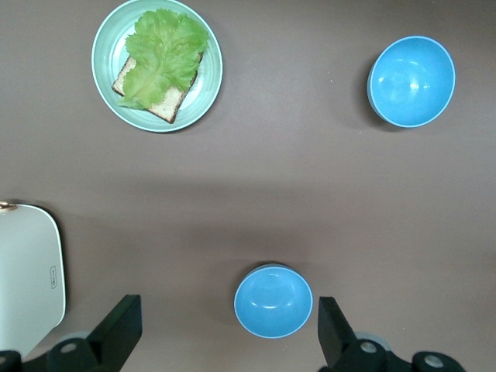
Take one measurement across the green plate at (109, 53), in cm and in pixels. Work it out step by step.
Actual size ≈ 20.1 cm
Edges: (92, 66), (222, 66)
Size in the image = 222 - 92 = 130 px
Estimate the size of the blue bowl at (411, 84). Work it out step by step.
Actual size ≈ 12.8 cm
Edges: (375, 63), (449, 100)
Size in the image = √((449 - 375)² + (100 - 63)²) = 83 px
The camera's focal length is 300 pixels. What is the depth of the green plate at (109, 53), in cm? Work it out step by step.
Distance = focal length · actual size / size in the image = 300 · 20.1 / 130 = 46.4 cm
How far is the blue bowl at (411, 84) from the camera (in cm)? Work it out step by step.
Distance = focal length · actual size / size in the image = 300 · 12.8 / 83 = 46.3 cm
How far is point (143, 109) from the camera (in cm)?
48.9
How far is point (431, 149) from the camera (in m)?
0.529
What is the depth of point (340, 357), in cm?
10.3
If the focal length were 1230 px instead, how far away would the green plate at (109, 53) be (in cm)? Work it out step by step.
Distance = focal length · actual size / size in the image = 1230 · 20.1 / 130 = 190.2 cm
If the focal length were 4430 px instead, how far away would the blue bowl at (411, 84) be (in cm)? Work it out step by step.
Distance = focal length · actual size / size in the image = 4430 · 12.8 / 83 = 683.2 cm
